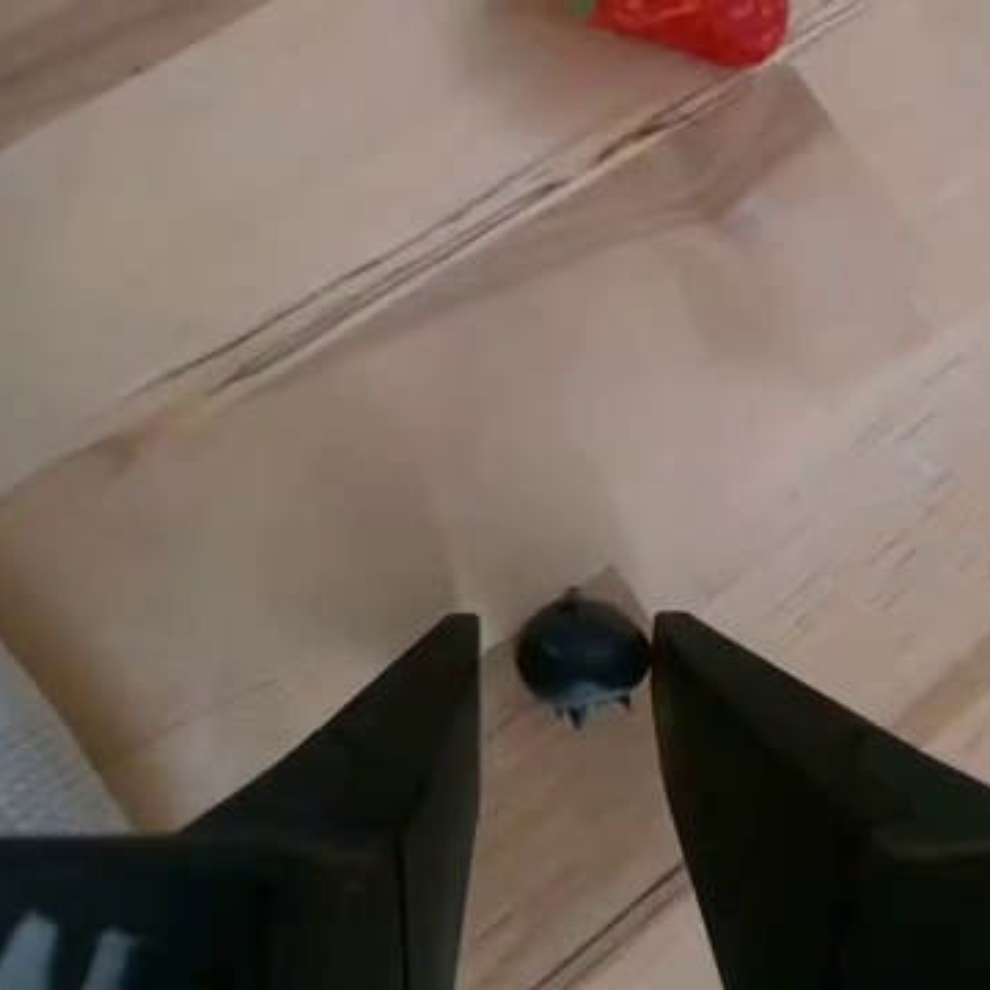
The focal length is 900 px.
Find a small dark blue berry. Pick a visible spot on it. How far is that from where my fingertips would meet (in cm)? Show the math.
Where the fingertips would meet: at (580, 648), depth ~ 10.9 cm
Small dark blue berry: at (581, 644), depth ~ 10.6 cm
Forward = object depth - fingertip depth = 10.6 - 10.9 = -0.3 cm
Right of the fingertips ~ 0.0 cm
Down from the fingertips ~ -0.1 cm
Total distance = sqrt(forward**2 + right**2 + down**2) = sqrt((-0.3)**2 + 0.0**2 + (-0.1)**2) = 0.3 cm
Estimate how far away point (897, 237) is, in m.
0.125
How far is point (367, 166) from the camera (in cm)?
11.8
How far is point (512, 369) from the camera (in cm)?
11.7
